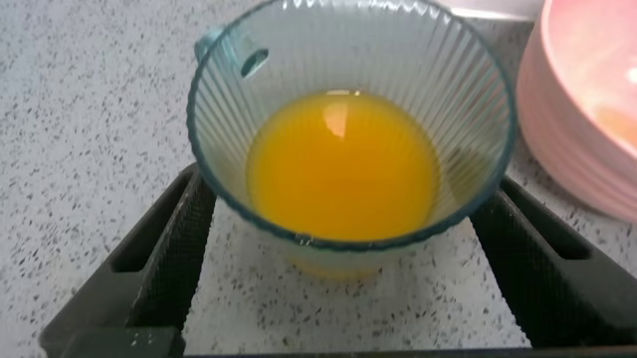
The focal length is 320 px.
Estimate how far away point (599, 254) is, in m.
0.076
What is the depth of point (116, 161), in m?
0.203
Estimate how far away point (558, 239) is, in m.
0.081
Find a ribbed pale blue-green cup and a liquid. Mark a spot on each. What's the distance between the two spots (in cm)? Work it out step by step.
Ribbed pale blue-green cup: pixel (392, 49), depth: about 11.4 cm
Liquid: pixel (343, 160), depth: about 12.3 cm
Offset across the image: about 4.3 cm
Depth offset = 12.3 - 11.4 = 0.9 cm
Straight-line distance = sqrt(offset across the image^2 + depth offset^2) = sqrt(4.3^2 + 0.9^2) = 4.4 cm
